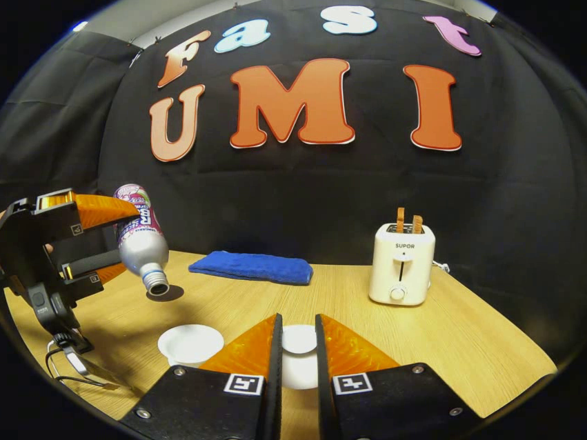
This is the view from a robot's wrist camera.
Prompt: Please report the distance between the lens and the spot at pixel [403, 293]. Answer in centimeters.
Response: 33.6 cm

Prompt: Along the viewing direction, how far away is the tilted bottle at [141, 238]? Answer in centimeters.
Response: 19.9 cm

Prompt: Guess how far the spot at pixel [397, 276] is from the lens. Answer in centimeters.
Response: 34.6 cm

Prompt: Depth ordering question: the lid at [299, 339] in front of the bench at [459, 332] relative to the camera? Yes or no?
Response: yes

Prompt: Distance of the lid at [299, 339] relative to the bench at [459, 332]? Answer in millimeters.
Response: 300 mm

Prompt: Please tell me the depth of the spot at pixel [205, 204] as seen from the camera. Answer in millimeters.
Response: 668 mm

